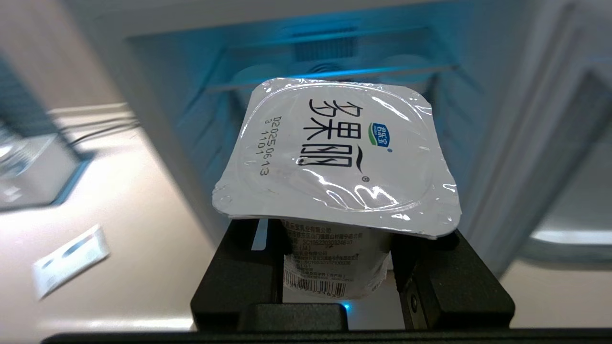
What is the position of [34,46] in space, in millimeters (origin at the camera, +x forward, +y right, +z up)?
(864, -766, 356)

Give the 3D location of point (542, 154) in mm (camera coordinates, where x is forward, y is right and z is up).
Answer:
(217, 169, 13)

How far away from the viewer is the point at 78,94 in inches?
38.36

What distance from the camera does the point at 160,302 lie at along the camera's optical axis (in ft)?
1.75

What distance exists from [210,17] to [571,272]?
0.62 metres

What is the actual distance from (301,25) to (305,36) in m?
0.02

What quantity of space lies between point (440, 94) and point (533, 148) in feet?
0.58

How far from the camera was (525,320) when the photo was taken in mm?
446

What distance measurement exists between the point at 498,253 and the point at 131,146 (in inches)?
35.46

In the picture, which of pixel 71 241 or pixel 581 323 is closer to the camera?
pixel 581 323

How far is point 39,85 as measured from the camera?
0.95 meters

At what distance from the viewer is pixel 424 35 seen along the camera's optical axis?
0.42 metres

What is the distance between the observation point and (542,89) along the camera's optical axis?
0.20m

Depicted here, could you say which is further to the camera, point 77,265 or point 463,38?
point 77,265

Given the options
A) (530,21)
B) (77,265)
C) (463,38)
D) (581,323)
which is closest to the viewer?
(530,21)

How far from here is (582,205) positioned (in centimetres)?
52.7

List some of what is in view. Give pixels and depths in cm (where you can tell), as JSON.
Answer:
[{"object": "mini fridge", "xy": [191, 96], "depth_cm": 35.8}, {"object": "cup", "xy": [334, 153]}]

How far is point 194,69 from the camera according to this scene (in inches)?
14.32
